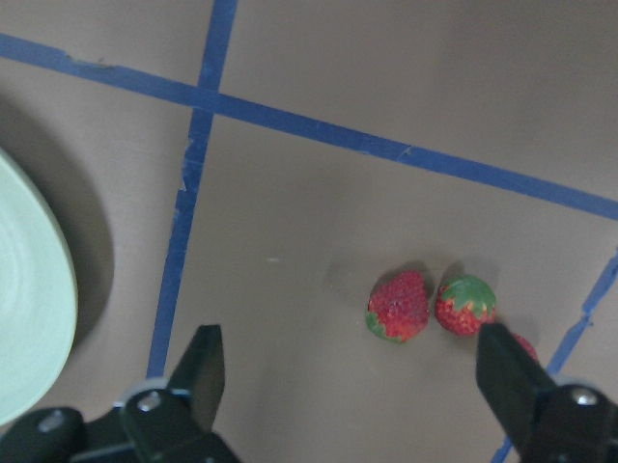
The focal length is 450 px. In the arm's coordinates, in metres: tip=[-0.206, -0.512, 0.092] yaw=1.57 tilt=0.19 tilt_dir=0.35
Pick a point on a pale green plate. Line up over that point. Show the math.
Pale green plate: pixel (37, 277)
Where the gripper would land: (330, 241)
Gap right in the image: about -0.148 m
Gap up in the image: about -0.008 m
Image right, in the arm's axes = (cos(yaw), sin(yaw)) = (cos(1.57), sin(1.57)) = (0.001, 1.000)
Image up, in the arm's axes = (-sin(yaw), cos(yaw)) = (-1.000, 0.001)
Move = gap right * image right + gap up * image up = -0.148 * (0.001, 1.000) + (-0.008) * (-1.000, 0.001) = (0.008, -0.148) m
New position = tip + move = (-0.206, -0.512) + (0.008, -0.148) = (-0.198, -0.660) m
Length of the move = sqrt(0.008^2 + (-0.148)^2) = 0.148 m
Lined up to begin with (within 0.02 m)? 0.148 >= 0.02, so no
